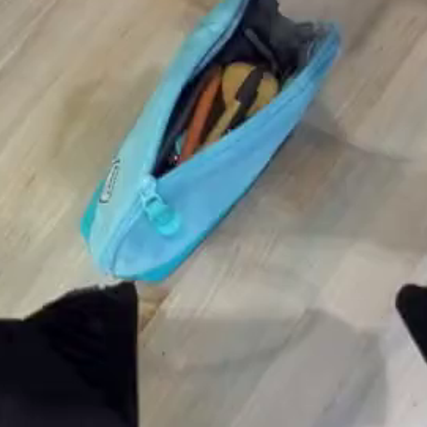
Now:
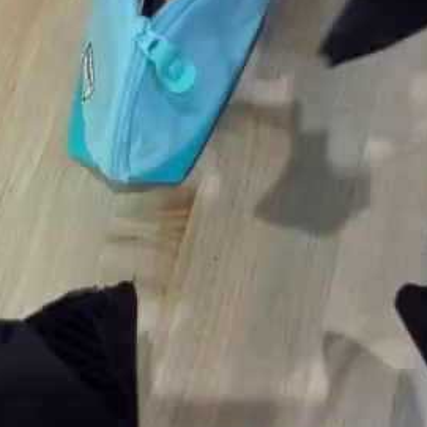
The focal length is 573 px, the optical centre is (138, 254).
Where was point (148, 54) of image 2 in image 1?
[145, 206]
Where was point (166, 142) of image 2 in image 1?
[147, 262]
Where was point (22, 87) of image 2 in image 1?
[63, 155]
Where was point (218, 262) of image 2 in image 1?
[164, 357]
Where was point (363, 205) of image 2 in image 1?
[293, 352]
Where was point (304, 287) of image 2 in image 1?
[222, 401]
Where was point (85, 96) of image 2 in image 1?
[102, 200]
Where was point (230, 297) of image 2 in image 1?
[164, 388]
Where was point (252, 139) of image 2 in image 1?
[228, 265]
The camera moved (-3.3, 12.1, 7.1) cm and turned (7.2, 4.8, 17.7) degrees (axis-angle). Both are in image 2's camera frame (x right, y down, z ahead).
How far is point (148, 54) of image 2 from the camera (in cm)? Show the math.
Same point in image 1: (145, 206)
Lens distortion: small
With the camera's turn undone = (145, 206) rotated by (-7.2, -4.8, -17.7) degrees = (94, 285)
Disparity in y = 285 - 54 = 231 px
Pixels from centre = 285 - 254 = 31 px
Depth = (focal length · move down - pixels from centre · move ahead) / disparity = (573 · 12.1 - 31 · 7.1) / 231 = (6933.3 - 220.1) / 231 = 6713.2 / 231 = 29.1 cm
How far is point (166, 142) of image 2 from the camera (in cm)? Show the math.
Same point in image 1: (147, 262)
Lens distortion: small
With the camera's turn undone = (147, 262) rotated by (-7.2, -4.8, -17.7) degrees = (113, 338)
Disparity in y = 338 - 142 = 196 px
Pixels from centre = 338 - 254 = 84 px
Depth = (focal length · move down - pixels from centre · move ahead) / disparity = (573 · 12.1 - 84 · 7.1) / 196 = (6933.3 - 596.4) / 196 = 6336.9 / 196 = 32.3 cm
